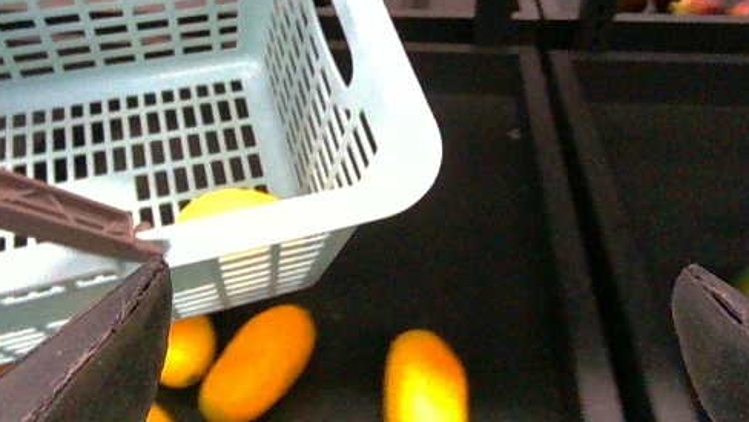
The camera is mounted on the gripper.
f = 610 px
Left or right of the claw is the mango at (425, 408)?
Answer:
right
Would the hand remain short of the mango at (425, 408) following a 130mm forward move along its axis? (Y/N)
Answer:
Y
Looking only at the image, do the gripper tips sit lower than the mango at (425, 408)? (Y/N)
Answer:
N
